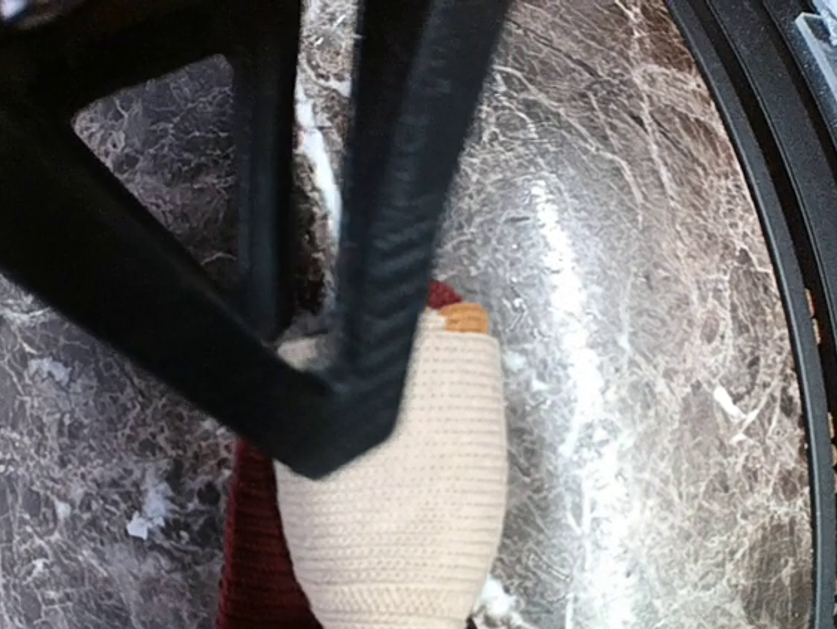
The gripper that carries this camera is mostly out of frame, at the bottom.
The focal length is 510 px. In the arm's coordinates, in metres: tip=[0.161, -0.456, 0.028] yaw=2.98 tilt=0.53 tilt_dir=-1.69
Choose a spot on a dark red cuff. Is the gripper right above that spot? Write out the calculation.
Dark red cuff: at (249, 596)
Where the gripper would land: (403, 627)
Offset right in the picture ~ -0.027 m
Offset up in the picture ~ 0.009 m
Picture right, in the arm's axes = (cos(yaw), sin(yaw)) = (cos(2.98), sin(2.98)) = (-0.987, 0.161)
Picture up, in the arm's axes = (-sin(yaw), cos(yaw)) = (-0.161, -0.987)
Move = offset right * picture right + offset up * picture up = -0.027 * (-0.987, 0.161) + 0.009 * (-0.161, -0.987) = (0.025, -0.013) m
Goal = tip + move = (0.161, -0.456) + (0.025, -0.013) = (0.186, -0.469) m
Distance to move = sqrt(0.025**2 + (-0.013)**2) = 0.028 m
Lined up (within 0.02 m)? 0.028 >= 0.02, so no
